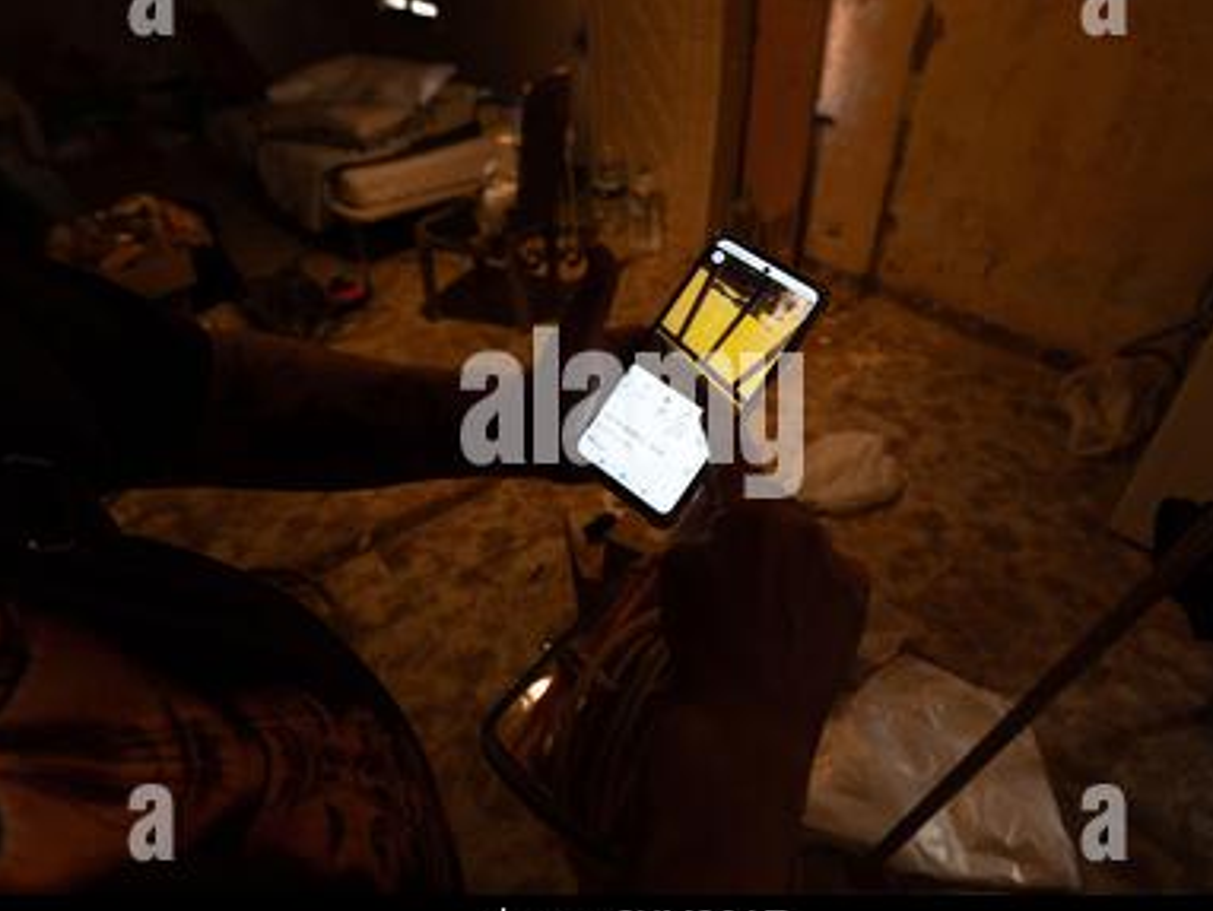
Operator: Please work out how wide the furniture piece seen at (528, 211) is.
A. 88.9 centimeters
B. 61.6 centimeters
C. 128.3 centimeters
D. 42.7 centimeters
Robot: D.
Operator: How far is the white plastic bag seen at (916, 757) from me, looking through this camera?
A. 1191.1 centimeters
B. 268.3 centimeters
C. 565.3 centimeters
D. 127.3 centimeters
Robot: D.
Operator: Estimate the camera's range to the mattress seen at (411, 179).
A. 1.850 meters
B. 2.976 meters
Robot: B.
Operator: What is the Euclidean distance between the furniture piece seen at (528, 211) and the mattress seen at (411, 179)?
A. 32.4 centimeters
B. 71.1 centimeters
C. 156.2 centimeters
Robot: B.
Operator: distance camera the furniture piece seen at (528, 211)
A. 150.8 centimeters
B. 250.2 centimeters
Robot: B.
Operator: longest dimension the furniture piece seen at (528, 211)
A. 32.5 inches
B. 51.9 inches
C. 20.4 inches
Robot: A.
